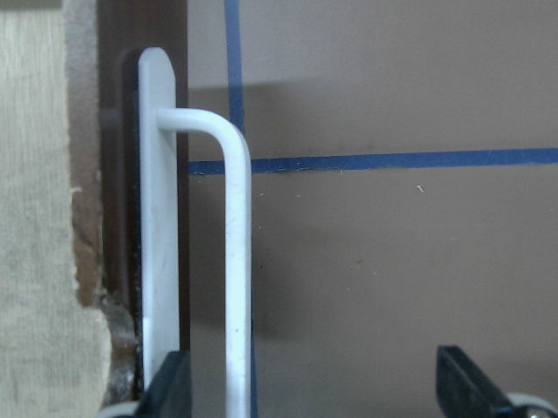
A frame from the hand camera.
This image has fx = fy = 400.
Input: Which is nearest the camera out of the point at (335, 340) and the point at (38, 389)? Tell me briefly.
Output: The point at (38, 389).
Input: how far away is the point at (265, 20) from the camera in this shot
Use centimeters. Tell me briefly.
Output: It's 26.3 cm away.
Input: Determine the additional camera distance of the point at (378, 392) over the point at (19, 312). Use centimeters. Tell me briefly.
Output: Around 8.5 cm, I think.
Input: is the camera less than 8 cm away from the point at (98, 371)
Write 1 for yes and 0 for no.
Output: 0
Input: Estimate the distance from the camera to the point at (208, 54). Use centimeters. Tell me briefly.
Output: The point at (208, 54) sits about 27.4 cm away.
